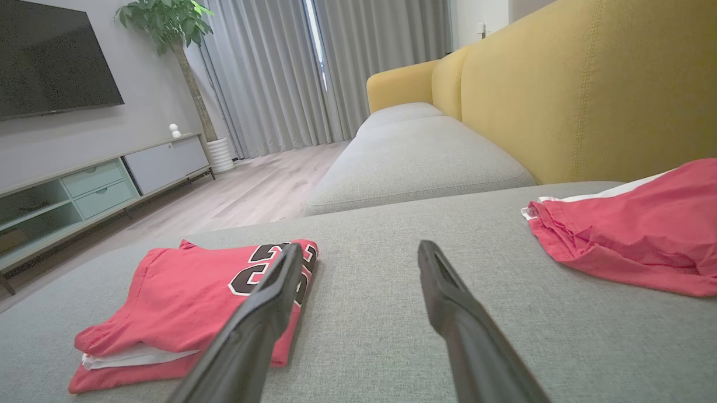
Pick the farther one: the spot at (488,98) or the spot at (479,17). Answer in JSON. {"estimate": "spot at (479,17)"}
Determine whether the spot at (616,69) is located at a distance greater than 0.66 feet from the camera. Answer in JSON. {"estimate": true}
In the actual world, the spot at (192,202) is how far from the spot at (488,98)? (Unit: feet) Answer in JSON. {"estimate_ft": 7.4}
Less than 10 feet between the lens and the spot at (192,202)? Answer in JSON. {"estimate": true}
